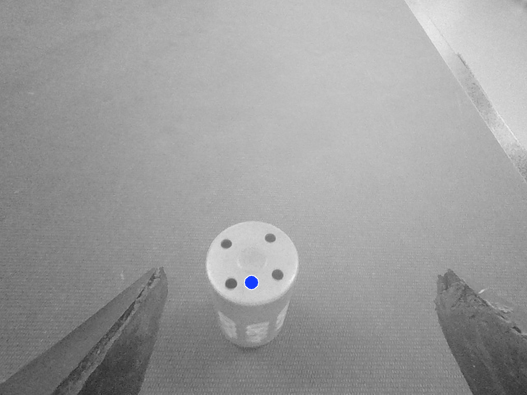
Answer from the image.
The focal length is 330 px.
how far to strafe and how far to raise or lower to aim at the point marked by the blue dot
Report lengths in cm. 1.7 centimetres left, then 3.2 centimetres down
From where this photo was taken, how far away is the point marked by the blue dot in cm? 14.6 centimetres
